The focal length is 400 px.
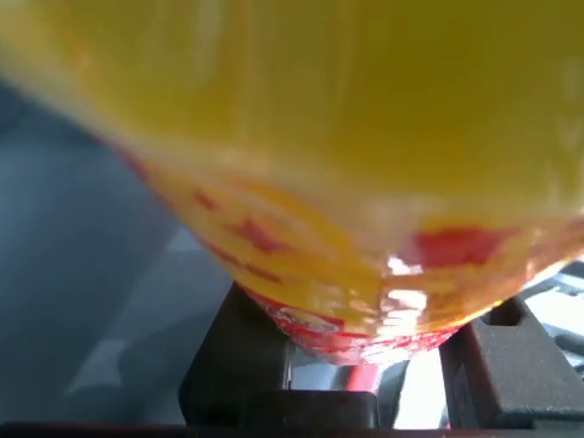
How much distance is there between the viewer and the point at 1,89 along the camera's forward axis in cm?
28.8

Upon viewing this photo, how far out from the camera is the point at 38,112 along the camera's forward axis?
12.20 inches

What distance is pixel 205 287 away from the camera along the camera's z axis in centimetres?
25.2

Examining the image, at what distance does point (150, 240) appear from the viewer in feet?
0.869

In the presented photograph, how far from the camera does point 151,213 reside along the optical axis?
0.276 meters

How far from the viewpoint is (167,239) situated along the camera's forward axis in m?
0.267

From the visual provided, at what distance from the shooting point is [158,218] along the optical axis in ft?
0.902

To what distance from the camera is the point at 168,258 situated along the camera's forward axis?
10.22 inches

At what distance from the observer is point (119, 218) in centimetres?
27.1
